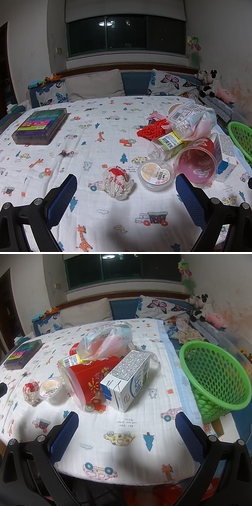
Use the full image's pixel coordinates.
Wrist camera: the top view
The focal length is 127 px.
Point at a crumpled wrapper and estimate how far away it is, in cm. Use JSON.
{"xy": [117, 183], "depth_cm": 20.2}
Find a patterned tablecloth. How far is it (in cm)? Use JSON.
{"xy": [84, 144], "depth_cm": 35.2}
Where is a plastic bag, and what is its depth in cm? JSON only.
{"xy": [191, 121], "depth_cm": 25.1}
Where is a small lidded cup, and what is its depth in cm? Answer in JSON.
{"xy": [155, 175], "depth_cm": 22.1}
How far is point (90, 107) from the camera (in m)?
0.559
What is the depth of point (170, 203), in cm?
20.2
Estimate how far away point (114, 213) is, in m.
0.195
